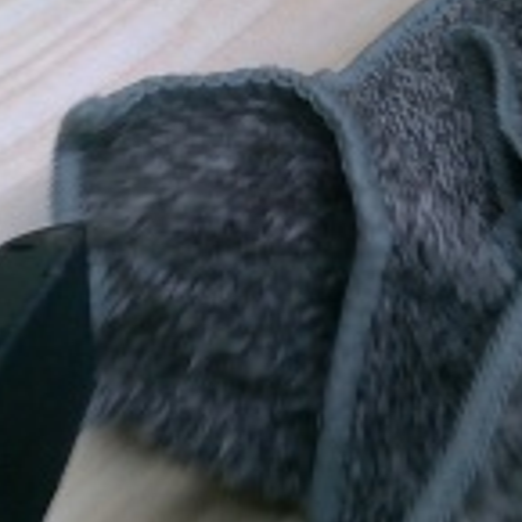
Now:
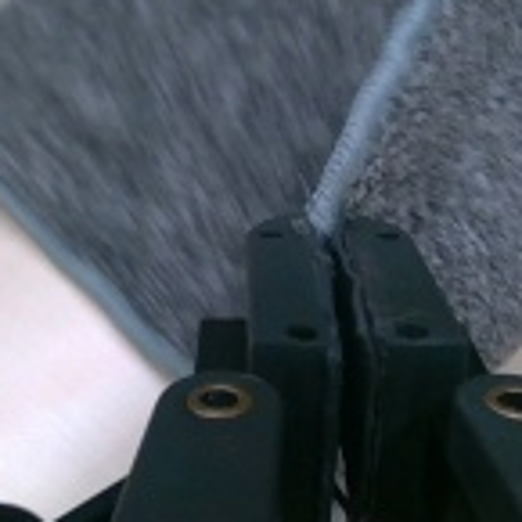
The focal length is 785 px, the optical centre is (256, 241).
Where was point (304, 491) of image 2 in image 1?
on the gripper
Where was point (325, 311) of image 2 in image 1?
on the gripper
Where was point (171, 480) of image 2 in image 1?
on the gripper
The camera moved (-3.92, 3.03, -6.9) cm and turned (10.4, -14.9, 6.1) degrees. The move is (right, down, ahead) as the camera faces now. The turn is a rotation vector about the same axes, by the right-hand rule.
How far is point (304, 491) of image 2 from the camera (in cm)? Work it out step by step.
Match in image 1: it moves with the camera, so can't triangulate
Depth: about 8.7 cm
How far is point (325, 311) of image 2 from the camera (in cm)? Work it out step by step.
Match in image 1: it moves with the camera, so can't triangulate
Depth: about 9.2 cm
